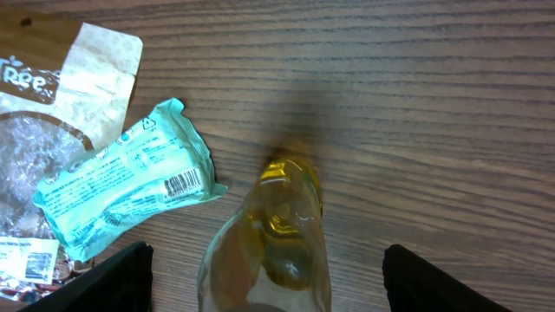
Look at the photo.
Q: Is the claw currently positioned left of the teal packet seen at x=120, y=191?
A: No.
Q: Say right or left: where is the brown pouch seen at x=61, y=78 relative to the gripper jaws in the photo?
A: Left.
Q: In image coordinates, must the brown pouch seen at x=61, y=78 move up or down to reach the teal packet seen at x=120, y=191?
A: Down.
